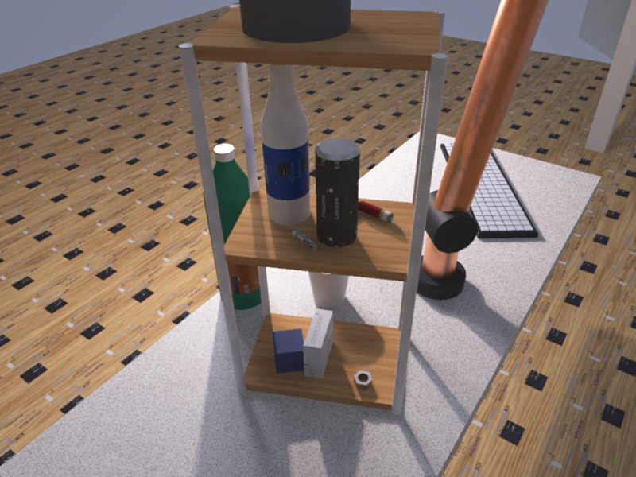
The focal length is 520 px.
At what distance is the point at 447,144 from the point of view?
1.468m

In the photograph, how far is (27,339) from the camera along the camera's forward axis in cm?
206.5

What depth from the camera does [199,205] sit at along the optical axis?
2824 millimetres

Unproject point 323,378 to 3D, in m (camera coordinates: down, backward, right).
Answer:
(0.222, -0.832, 0.009)

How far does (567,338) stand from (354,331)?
4.774 ft

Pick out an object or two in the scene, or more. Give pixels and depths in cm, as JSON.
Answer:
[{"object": "bottle", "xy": [285, 149], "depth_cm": 65.0}, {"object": "nut", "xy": [363, 376], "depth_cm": 82.6}, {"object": "box", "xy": [318, 343], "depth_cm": 79.5}, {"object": "bolt", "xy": [304, 238], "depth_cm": 67.7}]

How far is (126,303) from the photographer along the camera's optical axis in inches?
87.53

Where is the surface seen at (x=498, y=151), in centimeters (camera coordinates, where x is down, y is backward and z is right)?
(-24.3, -146.5, 50.3)

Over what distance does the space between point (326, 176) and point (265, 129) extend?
3.99 inches

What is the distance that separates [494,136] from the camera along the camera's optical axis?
82.2 cm

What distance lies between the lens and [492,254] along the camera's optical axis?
3.602 ft

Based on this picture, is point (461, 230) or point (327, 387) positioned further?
point (461, 230)

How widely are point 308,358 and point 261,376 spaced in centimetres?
8.8

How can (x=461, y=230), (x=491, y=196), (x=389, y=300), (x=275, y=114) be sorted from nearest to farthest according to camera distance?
1. (x=275, y=114)
2. (x=461, y=230)
3. (x=389, y=300)
4. (x=491, y=196)

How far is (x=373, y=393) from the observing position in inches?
31.77

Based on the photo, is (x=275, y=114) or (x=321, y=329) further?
(x=321, y=329)

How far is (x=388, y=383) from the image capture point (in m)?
0.822

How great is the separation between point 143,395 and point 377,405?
14.45 inches
